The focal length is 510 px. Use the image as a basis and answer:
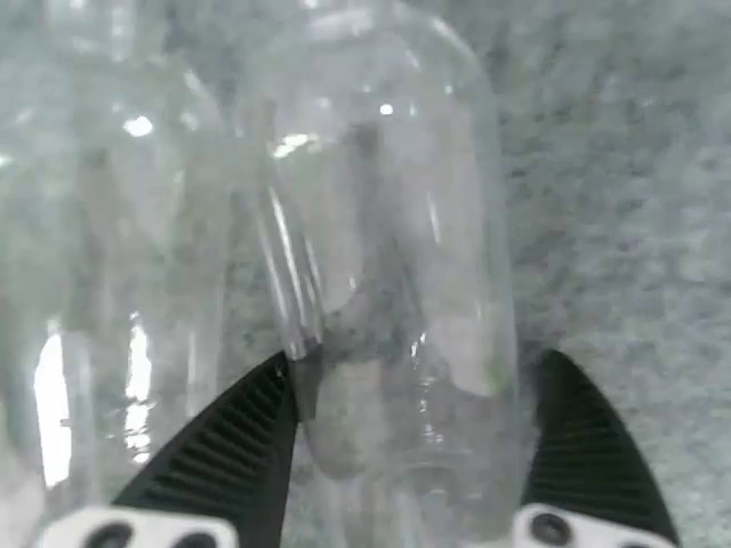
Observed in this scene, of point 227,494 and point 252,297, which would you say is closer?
point 227,494

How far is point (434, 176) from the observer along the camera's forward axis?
0.097m

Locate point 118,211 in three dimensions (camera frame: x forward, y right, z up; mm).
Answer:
(108, -54, 13)

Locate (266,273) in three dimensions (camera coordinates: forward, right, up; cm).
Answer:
(10.9, -2.3, 0.0)

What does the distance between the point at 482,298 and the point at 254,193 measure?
51 mm

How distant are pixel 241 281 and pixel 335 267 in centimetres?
2.3

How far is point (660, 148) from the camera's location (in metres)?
0.105

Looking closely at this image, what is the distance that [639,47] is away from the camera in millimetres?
99

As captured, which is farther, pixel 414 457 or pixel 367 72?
pixel 414 457

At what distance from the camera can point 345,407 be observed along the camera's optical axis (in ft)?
0.381

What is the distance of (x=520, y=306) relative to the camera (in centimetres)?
11.5

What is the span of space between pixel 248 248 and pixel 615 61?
0.269 ft

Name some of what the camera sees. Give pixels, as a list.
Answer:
- clear bottle [388, 207]

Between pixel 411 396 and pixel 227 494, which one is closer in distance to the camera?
pixel 227 494

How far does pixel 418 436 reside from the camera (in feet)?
0.385

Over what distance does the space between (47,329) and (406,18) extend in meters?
0.097

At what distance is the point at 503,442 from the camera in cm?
11.6

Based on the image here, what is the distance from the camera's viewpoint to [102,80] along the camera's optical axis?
104 millimetres
